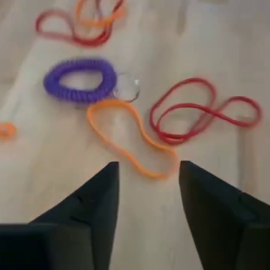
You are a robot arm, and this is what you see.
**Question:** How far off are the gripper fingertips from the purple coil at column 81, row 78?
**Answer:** Approximately 4.8 inches.

